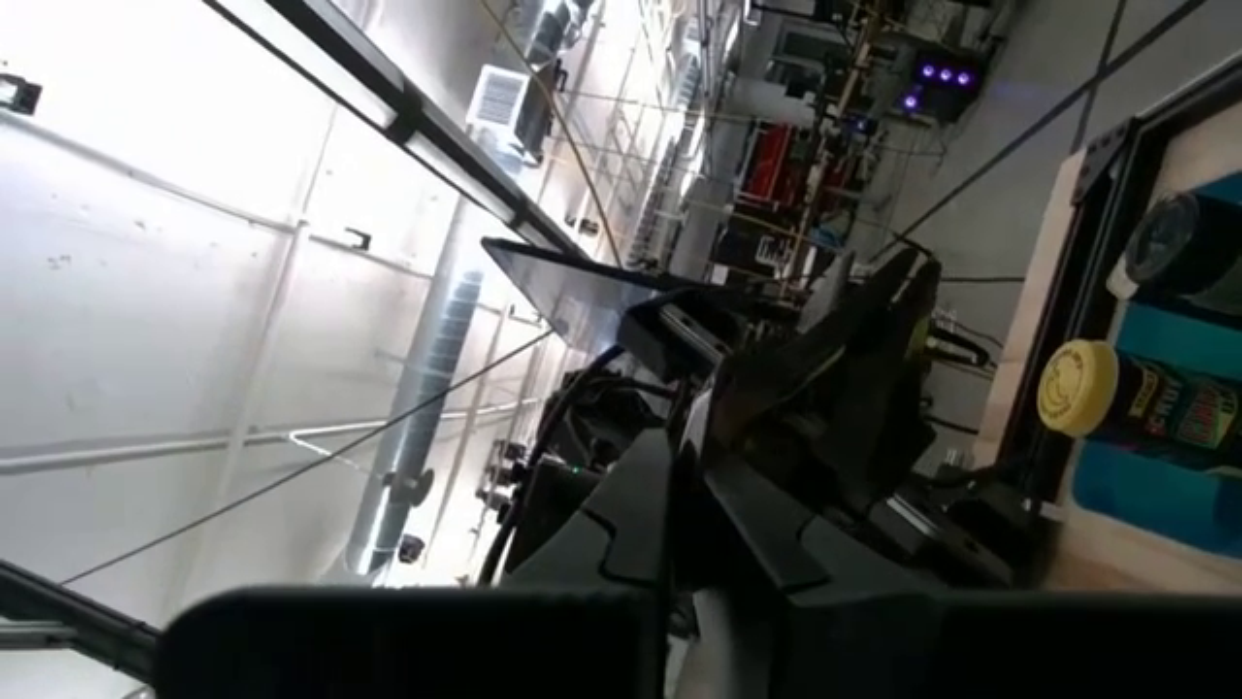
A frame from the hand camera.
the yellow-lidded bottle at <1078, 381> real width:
3.6 cm
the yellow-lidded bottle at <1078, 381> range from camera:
31.1 cm
